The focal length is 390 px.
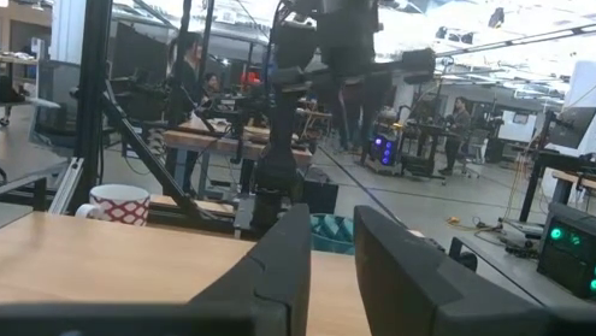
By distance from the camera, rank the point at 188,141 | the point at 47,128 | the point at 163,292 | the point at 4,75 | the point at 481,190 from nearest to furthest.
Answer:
the point at 163,292 → the point at 188,141 → the point at 47,128 → the point at 4,75 → the point at 481,190

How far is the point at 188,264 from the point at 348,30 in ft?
0.976

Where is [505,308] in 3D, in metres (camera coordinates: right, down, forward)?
(0.030, 0.021, 0.058)

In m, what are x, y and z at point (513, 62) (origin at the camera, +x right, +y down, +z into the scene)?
(2.355, -1.161, 4.288)

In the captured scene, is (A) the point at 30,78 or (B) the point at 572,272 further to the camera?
(A) the point at 30,78

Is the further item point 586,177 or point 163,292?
point 586,177

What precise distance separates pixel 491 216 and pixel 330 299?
388.6cm

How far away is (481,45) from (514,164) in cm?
136.3

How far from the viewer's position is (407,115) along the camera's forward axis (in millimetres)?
4353

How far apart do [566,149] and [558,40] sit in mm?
1660

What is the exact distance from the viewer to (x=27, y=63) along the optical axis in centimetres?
311.9

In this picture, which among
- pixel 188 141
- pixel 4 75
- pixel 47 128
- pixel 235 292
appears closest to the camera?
pixel 235 292

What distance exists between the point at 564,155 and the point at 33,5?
14.930 feet

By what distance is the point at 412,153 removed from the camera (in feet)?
14.412

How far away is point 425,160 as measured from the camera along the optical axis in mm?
4355

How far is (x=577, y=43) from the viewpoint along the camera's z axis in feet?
13.683

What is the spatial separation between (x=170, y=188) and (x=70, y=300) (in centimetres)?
53.6

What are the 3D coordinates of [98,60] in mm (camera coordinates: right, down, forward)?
(-342, -183, 655)

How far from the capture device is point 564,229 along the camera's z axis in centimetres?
280.2

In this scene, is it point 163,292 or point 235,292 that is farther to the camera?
point 163,292

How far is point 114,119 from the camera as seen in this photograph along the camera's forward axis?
0.688 meters

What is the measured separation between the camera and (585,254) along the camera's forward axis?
8.595 feet

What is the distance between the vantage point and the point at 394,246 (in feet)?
0.269
